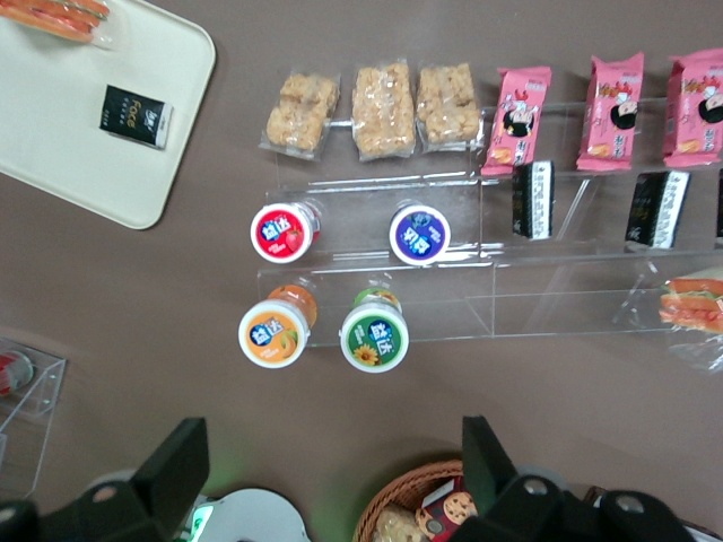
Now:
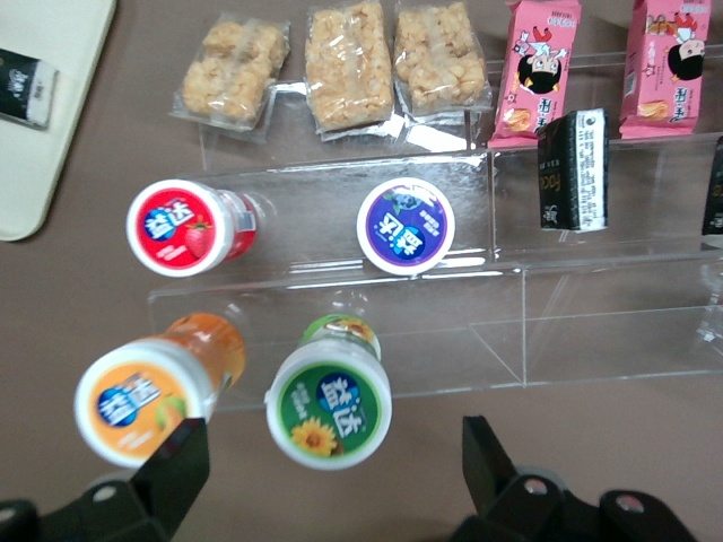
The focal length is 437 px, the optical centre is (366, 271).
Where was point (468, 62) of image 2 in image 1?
[468, 112]
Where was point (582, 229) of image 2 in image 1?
[534, 238]
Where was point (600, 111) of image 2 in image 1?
[549, 161]
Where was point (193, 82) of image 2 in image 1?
[274, 123]
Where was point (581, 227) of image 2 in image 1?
[533, 236]
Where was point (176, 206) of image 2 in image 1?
[281, 220]
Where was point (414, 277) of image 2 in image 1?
[424, 266]
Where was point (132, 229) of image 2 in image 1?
[253, 233]
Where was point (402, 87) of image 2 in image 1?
[421, 126]
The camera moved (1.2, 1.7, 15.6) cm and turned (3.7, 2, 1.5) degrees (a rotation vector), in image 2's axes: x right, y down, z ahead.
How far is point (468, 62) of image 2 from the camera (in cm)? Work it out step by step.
In image 1: (468, 112)
Lens distortion: small
With the camera's turn undone = (468, 112) rotated by (-3.7, -2, -1.5) degrees = (446, 142)
Parallax in y = 142 - 62 = 80 px
Pixels from centre = 142 - 271 = -129 px
Depth = (focal length * move down - pixels from centre * move ahead) / parallax = (437 * 1.7 - (-129) * 15.6) / 80 = (742.9 - (-2012.4)) / 80 = 2755.3 / 80 = 34.4 cm
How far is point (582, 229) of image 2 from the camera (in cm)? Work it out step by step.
In image 1: (534, 238)
Lens distortion: small
With the camera's turn undone = (534, 238) rotated by (-3.7, -2, -1.5) degrees = (516, 262)
Parallax in x = 516 - 582 = -66 px
Pixels from centre = 516 - 366 = 150 px
Depth = (focal length * move right - pixels from centre * move ahead) / parallax = (437 * 1.2 - 150 * 15.6) / (-66) = (524.4 - 2340) / (-66) = -1815.6 / (-66) = 27.5 cm
